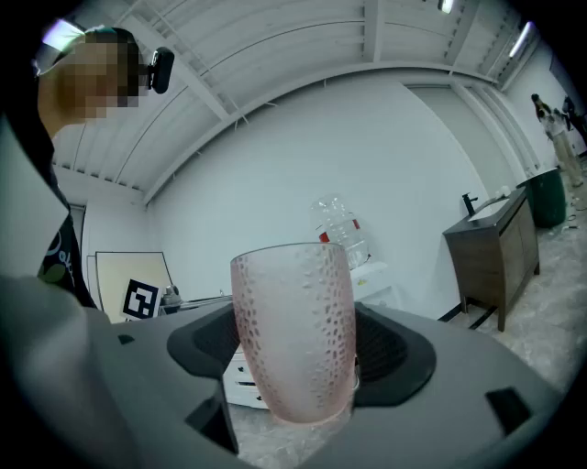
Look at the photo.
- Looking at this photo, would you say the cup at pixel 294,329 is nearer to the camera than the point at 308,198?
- yes
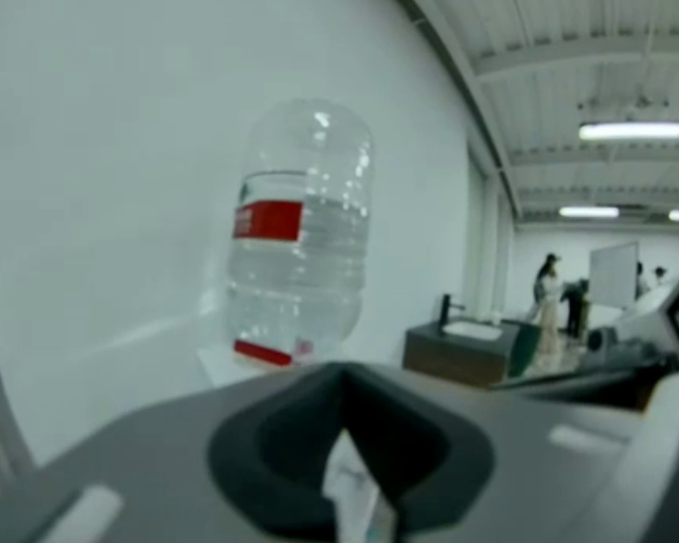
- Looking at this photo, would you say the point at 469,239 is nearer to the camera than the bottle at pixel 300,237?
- no
